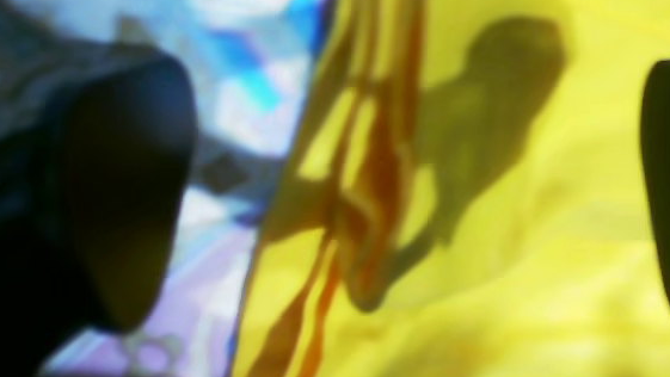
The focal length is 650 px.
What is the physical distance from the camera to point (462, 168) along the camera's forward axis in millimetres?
141

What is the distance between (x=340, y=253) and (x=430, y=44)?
0.047 metres

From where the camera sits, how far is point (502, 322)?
6.92 inches

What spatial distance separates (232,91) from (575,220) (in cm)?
9.7

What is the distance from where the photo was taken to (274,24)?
0.116 m

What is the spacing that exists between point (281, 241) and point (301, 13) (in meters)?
0.046

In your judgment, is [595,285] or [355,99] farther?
[595,285]

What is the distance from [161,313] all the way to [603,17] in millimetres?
114

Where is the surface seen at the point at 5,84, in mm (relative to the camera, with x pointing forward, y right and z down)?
(108, -50, -16)

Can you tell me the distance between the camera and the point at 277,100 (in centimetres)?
12.4

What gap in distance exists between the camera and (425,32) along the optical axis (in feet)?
0.407

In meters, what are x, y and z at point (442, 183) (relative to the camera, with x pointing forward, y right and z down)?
(0.140, 0.024, -0.001)

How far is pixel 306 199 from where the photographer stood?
0.434 ft

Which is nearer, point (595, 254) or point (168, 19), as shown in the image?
point (168, 19)

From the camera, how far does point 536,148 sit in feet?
0.486

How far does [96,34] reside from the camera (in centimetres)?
10.8

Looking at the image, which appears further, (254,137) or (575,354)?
(575,354)

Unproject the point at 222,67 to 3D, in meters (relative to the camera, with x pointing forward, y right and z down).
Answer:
(0.117, -0.019, -0.021)

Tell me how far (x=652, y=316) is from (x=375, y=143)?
123 mm

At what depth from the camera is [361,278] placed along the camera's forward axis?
5.59 inches
